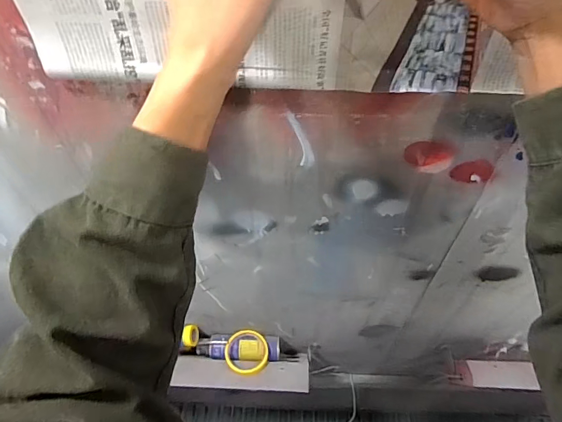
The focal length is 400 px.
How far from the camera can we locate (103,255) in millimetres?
242

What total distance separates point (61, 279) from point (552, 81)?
0.34 metres

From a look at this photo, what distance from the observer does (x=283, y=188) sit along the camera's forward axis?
1.614ft

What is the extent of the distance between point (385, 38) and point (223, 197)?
0.27 metres

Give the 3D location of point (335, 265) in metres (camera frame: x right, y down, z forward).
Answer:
(0.086, 0.086, 0.635)

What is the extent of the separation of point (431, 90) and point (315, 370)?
0.84 meters

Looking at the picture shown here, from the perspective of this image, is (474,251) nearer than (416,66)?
No

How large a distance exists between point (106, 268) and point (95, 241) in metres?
0.02

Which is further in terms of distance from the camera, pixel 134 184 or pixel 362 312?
pixel 362 312

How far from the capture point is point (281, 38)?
1.090ft

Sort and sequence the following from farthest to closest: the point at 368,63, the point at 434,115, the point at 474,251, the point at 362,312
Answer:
the point at 362,312
the point at 474,251
the point at 434,115
the point at 368,63

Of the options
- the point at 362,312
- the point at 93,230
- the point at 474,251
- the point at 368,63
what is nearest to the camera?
the point at 93,230

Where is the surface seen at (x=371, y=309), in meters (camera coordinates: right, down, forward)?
(0.170, 0.186, 0.757)

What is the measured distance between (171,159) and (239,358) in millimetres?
693

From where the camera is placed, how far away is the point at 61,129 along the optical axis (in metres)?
0.43

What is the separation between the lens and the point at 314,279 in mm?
668

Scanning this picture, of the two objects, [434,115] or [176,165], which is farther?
[434,115]

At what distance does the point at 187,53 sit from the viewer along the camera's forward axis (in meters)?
0.22

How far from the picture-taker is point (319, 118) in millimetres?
403

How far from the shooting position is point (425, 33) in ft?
1.07

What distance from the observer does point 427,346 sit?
89.9cm

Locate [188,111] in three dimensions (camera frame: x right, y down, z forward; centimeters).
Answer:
(-5.4, -5.8, 23.2)

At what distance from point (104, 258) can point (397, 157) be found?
1.049 ft
